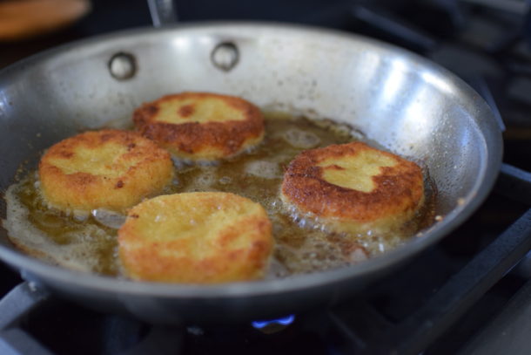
From where the picture was taken, the potato croquette at (195,239) is about 35 cm away.
The blue flame is at a depth of 38 cm.
The distance from the camera to the surface at (112,249) comes out to 38 cm.
Between the surface at (484,275) and the surface at (443,269), the one more in the foreground is the surface at (484,275).
The surface at (146,166) has a depth from the camera of 41 cm.
Going straight from the potato croquette at (195,239) to the blue flame at (273,322) covers 6 cm.
